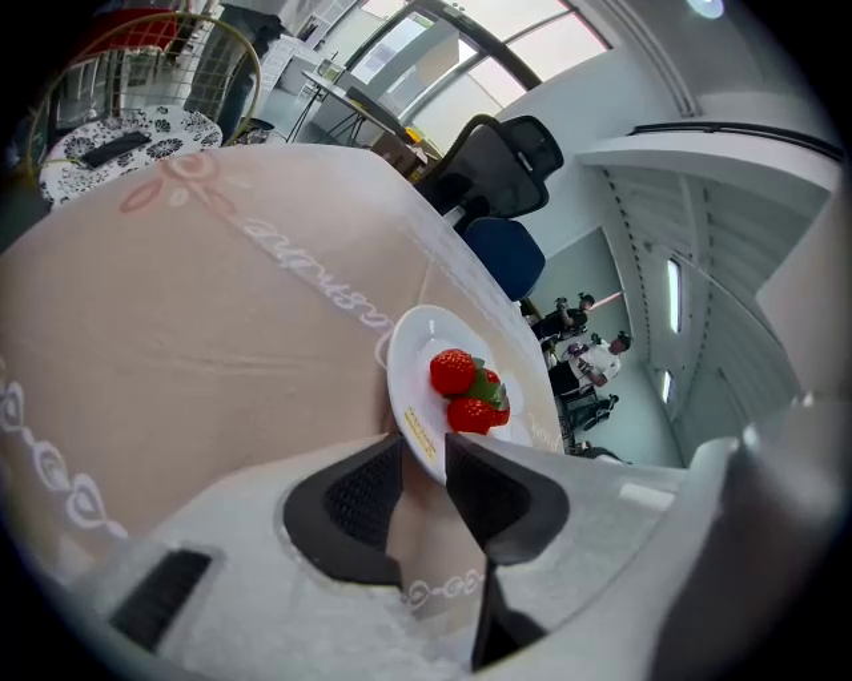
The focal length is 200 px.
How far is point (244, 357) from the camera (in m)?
0.07
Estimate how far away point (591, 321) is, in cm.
378.7
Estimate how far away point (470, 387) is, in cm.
13.0
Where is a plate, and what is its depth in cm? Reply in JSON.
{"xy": [427, 330], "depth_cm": 16.7}
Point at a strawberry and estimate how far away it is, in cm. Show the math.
Location: (450, 367)
Edges: (453, 349), (453, 394)
Apparent size = 394 − 349 = 45 px
Actual size ≈ 3.0 cm
Distance = focal length × actual size ÷ apparent size = 200 × 3.0 ÷ 45 = 13.3 cm
